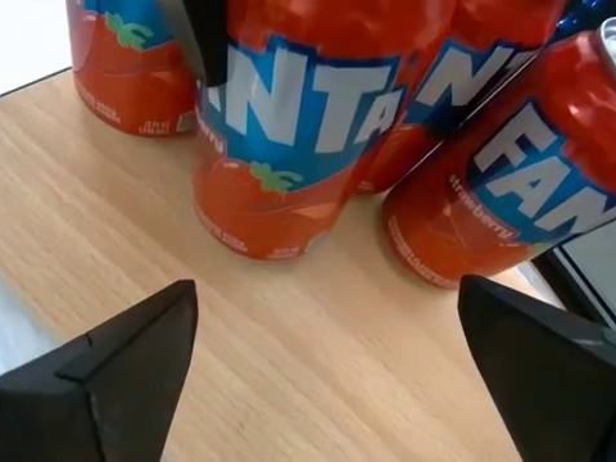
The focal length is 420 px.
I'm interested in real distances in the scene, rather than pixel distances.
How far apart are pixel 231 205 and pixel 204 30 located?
69 millimetres

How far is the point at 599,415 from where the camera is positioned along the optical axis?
68 mm

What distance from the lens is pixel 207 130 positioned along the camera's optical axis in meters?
0.131

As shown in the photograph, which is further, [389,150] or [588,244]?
[588,244]

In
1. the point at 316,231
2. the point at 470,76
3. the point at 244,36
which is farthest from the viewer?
the point at 316,231

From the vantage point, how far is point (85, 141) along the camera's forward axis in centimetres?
18.0

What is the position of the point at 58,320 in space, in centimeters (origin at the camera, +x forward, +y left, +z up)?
(14.9, 9.3, -3.3)

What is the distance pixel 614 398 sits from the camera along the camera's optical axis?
0.217 ft

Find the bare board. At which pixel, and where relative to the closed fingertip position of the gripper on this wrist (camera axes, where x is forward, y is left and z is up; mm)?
(71, 220), offset (55, 101, 23)

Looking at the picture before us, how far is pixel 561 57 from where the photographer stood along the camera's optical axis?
0.453 feet

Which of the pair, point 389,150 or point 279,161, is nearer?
point 279,161

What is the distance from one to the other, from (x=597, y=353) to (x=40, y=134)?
203mm

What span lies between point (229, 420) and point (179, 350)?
0.278 ft

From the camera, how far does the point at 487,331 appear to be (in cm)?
9.7

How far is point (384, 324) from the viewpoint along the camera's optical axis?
20.4 centimetres

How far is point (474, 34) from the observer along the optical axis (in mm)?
134

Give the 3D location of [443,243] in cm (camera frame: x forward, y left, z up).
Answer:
(18.9, -6.0, -0.5)

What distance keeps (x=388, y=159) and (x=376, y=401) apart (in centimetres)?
10.8
